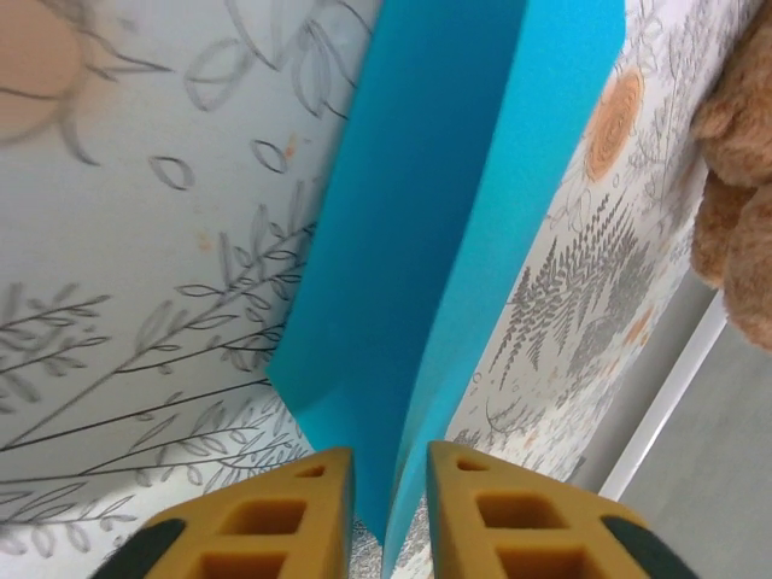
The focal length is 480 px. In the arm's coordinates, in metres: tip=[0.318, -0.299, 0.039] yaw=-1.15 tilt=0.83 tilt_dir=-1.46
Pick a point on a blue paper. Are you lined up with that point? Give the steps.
Blue paper: at (478, 93)
Where the gripper would land, going straight down: (390, 466)
Offset right in the image ~ 0.024 m
Offset up in the image ~ 0.065 m
Image right, in the arm's axes = (cos(yaw), sin(yaw)) = (cos(-1.15), sin(-1.15)) = (0.408, -0.913)
Image up, in the arm's axes = (-sin(yaw), cos(yaw)) = (0.913, 0.408)
Move = offset right * image right + offset up * image up = 0.024 * (0.408, -0.913) + 0.065 * (0.913, 0.408) = (0.069, 0.005) m
New position = tip + move = (0.318, -0.299) + (0.069, 0.005) = (0.387, -0.294) m
Length of the move = sqrt(0.069**2 + 0.005**2) = 0.069 m
Lined up (within 0.02 m)? 0.069 >= 0.02, so no
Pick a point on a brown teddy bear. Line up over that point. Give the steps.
Brown teddy bear: at (732, 121)
Where the gripper would land, going straight down: (390, 466)
Offset right in the image ~ 0.260 m
Offset up in the image ~ -0.001 m
Image right, in the arm's axes = (cos(yaw), sin(yaw)) = (cos(-1.15), sin(-1.15)) = (0.408, -0.913)
Image up, in the arm's axes = (-sin(yaw), cos(yaw)) = (0.913, 0.408)
Move = offset right * image right + offset up * image up = 0.260 * (0.408, -0.913) + (-0.001) * (0.913, 0.408) = (0.105, -0.238) m
New position = tip + move = (0.318, -0.299) + (0.105, -0.238) = (0.423, -0.537) m
Length of the move = sqrt(0.105**2 + (-0.238)**2) = 0.260 m
Lined up before moving (within 0.02 m)? 0.260 >= 0.02, so no
